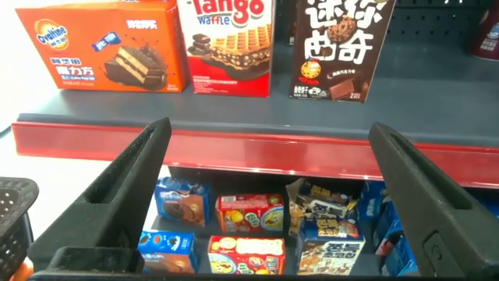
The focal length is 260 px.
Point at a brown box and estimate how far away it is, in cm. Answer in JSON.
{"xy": [339, 47], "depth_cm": 27.4}
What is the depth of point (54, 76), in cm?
33.3
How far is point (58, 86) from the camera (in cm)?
34.3
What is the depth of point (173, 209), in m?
0.635
